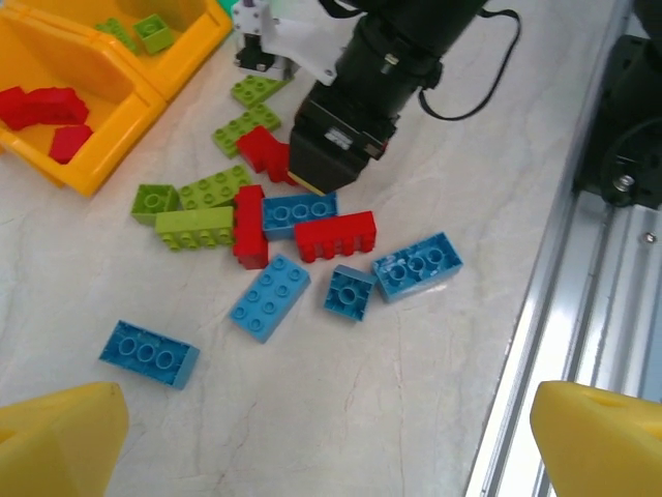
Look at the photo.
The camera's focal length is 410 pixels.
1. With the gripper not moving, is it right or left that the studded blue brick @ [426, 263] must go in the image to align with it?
left
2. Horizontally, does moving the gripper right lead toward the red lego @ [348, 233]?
yes
